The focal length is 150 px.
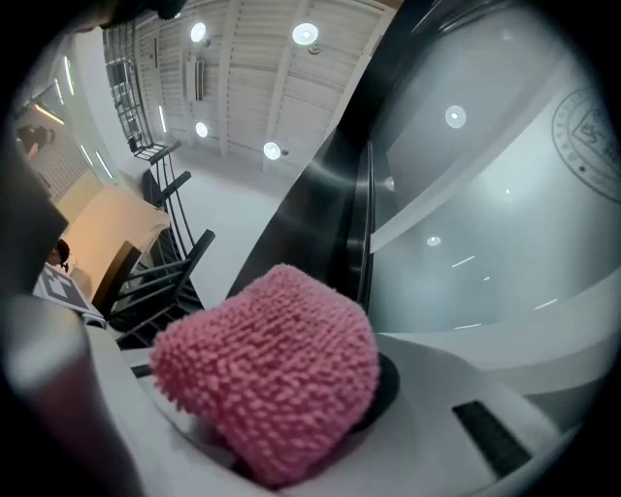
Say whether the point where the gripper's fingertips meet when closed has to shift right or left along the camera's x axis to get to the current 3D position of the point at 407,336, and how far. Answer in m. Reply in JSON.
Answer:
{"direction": "right", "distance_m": 0.113}

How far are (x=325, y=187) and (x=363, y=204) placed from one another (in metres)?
0.152

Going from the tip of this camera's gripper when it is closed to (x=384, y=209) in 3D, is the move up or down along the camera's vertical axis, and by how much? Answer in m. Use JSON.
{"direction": "up", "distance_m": 0.138}

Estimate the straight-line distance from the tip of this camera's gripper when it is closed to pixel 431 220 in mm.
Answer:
197

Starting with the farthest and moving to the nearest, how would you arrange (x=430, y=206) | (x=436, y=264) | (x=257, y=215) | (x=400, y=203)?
(x=257, y=215), (x=400, y=203), (x=430, y=206), (x=436, y=264)

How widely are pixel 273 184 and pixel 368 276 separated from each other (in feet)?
16.921

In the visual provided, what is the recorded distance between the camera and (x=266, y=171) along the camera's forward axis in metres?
4.950

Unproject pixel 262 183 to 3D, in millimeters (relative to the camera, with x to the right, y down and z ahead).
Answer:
(-1612, -2174, 4604)

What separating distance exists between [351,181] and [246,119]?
5.284m

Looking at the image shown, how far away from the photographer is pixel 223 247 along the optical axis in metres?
3.495

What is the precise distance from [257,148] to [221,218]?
9.093ft

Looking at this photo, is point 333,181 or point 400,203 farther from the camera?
point 333,181

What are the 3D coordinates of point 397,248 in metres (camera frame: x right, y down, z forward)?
(0.138, 0.002, 0.210)

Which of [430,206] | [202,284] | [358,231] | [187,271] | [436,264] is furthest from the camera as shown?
[202,284]

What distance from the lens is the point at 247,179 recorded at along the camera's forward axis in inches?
177.86

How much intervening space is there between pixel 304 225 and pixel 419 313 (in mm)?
314

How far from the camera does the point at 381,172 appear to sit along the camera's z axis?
1.238ft

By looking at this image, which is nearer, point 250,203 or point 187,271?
point 187,271

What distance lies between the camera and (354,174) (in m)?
0.593

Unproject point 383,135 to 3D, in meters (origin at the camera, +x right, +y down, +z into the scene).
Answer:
(0.301, -0.459, 0.471)

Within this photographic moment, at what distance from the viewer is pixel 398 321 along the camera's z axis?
0.490 ft

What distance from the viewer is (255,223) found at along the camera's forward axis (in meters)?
3.982

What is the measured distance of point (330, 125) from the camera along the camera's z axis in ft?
9.604

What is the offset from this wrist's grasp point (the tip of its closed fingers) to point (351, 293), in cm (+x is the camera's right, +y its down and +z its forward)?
(8.6, 3.4, 15.9)

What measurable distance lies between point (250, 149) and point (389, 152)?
5.632 meters

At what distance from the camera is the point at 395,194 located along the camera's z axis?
0.269m

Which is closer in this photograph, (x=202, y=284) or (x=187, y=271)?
(x=187, y=271)
